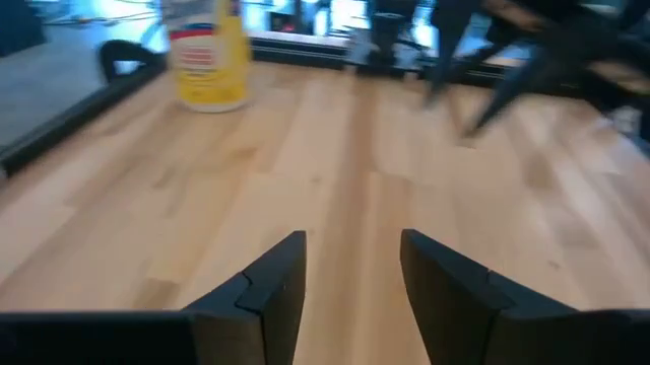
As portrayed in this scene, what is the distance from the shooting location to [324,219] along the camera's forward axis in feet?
1.020

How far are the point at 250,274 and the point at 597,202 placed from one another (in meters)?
0.421

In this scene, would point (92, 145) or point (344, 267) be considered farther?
point (92, 145)

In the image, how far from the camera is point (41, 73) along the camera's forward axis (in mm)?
2522

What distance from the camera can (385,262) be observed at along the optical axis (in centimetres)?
27.7

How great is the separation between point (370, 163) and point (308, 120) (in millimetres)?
121

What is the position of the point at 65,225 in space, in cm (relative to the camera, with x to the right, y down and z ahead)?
(-22.9, 3.5, 28.5)

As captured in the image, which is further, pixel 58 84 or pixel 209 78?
pixel 58 84

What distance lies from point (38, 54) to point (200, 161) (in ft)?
11.594

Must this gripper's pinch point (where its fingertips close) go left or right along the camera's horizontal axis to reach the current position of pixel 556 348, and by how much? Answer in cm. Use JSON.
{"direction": "right", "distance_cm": 2.2}

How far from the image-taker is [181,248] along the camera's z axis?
0.898 feet

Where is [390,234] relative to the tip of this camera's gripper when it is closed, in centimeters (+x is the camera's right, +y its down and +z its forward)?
(4.8, 2.6, 19.2)

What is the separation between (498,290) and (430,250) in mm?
23

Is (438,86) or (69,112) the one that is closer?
(438,86)

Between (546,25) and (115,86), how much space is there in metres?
0.513

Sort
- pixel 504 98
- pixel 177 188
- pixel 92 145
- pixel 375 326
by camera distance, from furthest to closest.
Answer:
pixel 92 145 → pixel 177 188 → pixel 375 326 → pixel 504 98

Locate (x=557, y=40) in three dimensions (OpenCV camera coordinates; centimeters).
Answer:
(12.0, -7.6, 16.9)

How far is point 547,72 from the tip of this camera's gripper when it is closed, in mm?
149

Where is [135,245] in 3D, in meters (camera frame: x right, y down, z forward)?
(-0.160, 0.051, 0.273)

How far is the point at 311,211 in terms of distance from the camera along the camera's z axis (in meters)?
0.318

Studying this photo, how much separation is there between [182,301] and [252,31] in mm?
632

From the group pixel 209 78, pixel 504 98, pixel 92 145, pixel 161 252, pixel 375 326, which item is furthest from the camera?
pixel 209 78

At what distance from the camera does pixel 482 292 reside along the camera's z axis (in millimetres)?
65

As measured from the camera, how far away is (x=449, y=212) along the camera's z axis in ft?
1.079

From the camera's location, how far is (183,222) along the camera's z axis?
0.296 m

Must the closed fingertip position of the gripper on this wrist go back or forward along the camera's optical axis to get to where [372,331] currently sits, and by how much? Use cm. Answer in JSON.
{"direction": "forward", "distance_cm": 12.1}

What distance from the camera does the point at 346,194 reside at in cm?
34.0
